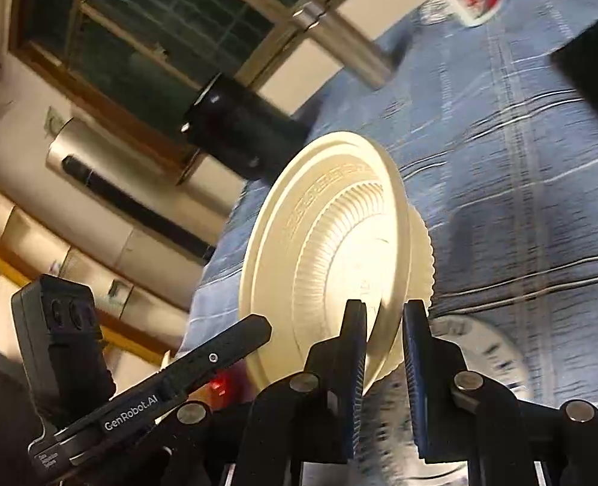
Input: Which is further off, point [202, 66] or point [541, 224]? Answer in a sentence.
Output: That's point [202, 66].
Input: At what distance from the camera does point [507, 156] appear? Answer in a sentence.
Output: It's roughly 24.6 cm from the lens.
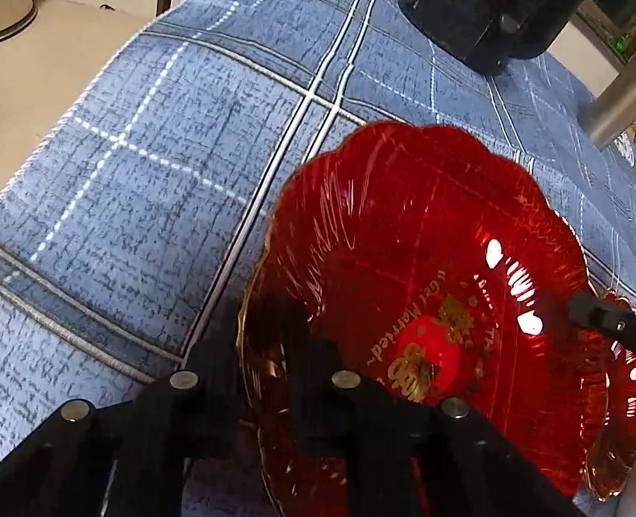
Input: Which is further off, point [144, 413] or point [343, 35]? Answer in a sentence.
Output: That's point [343, 35].
Input: At what distance from the camera does point [516, 24] appear? Answer in a sentence.
Output: It's roughly 25.3 cm from the lens.
